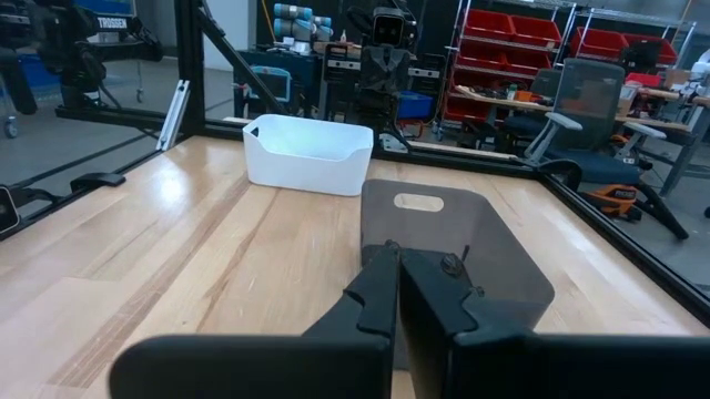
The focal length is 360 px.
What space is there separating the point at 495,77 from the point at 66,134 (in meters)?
3.686

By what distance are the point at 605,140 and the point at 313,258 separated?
9.126ft

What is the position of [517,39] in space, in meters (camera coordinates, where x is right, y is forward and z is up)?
(1.561, 3.461, 1.572)

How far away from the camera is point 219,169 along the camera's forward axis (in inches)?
22.88

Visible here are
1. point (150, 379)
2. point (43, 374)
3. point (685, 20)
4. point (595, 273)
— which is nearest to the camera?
point (150, 379)

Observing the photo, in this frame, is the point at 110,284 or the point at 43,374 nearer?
the point at 43,374

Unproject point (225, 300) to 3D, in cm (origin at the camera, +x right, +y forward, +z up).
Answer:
(-11.6, 32.2, -8.8)

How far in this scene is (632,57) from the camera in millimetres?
3399

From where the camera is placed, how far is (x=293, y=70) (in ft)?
8.785

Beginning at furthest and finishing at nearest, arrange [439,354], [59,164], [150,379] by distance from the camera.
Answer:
1. [59,164]
2. [439,354]
3. [150,379]

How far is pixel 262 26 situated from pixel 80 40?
2744 millimetres

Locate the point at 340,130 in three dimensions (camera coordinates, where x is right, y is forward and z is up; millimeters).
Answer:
(-28, 645, 128)

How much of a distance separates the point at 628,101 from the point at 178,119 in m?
3.095

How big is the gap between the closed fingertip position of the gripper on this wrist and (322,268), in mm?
279

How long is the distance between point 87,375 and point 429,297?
10.98 inches

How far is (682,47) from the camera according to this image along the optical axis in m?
3.503

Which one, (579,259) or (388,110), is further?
(388,110)

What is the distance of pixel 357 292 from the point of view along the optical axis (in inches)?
3.01

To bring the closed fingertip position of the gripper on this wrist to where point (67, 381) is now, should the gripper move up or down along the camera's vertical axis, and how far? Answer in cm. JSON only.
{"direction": "down", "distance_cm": 10.1}

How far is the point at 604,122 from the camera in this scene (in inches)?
96.39

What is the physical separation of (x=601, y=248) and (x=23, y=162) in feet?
9.582

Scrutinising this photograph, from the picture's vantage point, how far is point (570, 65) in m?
2.423

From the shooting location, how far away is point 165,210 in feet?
1.471

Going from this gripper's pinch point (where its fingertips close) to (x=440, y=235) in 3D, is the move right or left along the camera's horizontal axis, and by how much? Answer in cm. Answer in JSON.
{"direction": "right", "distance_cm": 9.1}

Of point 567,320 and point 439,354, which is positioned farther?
point 567,320

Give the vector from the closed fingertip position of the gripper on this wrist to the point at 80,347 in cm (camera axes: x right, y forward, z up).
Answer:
(-21.2, 15.3, -8.8)

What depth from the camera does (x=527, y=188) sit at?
0.686m
